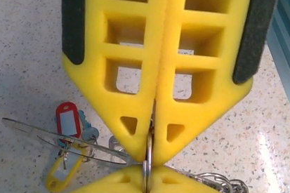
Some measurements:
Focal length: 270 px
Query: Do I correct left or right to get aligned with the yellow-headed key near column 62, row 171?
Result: left
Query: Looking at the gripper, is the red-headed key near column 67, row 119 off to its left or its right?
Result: left
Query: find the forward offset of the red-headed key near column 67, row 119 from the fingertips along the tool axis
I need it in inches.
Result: 6.0 in
